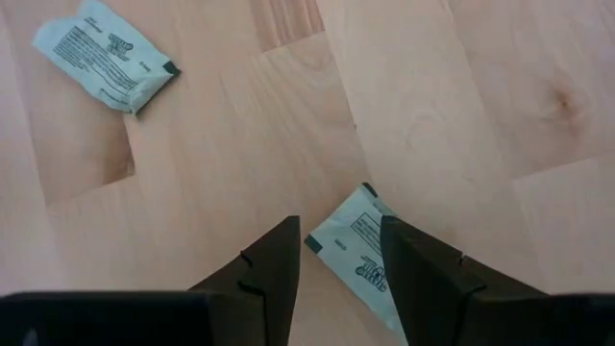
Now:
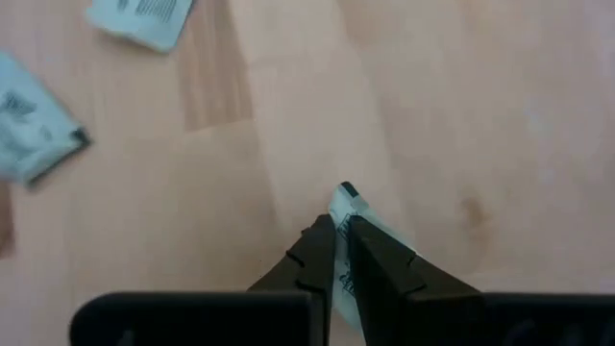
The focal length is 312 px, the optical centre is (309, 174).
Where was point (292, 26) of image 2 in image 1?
out of view
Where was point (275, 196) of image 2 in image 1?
[351, 103]
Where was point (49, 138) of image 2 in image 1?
[147, 71]
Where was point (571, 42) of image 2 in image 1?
out of view
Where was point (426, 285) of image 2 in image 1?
on the gripper
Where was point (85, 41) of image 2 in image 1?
out of view
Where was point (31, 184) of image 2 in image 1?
[139, 112]
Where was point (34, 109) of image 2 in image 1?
[131, 48]
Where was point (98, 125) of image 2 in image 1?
[184, 55]
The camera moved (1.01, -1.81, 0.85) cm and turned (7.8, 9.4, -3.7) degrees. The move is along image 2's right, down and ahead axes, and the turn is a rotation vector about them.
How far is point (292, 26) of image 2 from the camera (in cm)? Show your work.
Same point in image 1: out of view, so can't triangulate
Depth ≈ 12.7 cm
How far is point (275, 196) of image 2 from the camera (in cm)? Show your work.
Same point in image 1: (351, 103)
Lens distortion: small
With the camera's turn undone = (351, 103) rotated by (-7.8, -9.4, 3.7) degrees = (302, 148)
Disparity in y = 148 - 196 = -48 px
Pixels from centre = 148 - 174 = -26 px
Depth = (focal length × move down - pixels from centre × move ahead) / disparity = (312 × (-1.81) - (-26) × 0.85) / (-48) = (-564.72 - (-22.1)) / (-48) = -542.62 / (-48) = 11.3 cm
